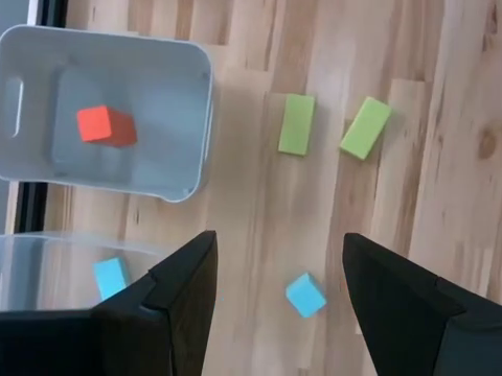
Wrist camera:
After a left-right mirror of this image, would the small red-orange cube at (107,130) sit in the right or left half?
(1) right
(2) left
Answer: (1)
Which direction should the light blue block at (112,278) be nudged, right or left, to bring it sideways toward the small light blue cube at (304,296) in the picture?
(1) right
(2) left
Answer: (1)
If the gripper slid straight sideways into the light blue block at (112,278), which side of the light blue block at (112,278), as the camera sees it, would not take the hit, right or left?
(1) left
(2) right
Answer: (1)
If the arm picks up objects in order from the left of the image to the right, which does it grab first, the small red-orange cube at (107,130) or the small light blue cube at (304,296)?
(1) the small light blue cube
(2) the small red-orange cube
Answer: (2)
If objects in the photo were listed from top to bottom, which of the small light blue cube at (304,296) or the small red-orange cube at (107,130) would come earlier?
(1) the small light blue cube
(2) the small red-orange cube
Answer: (2)
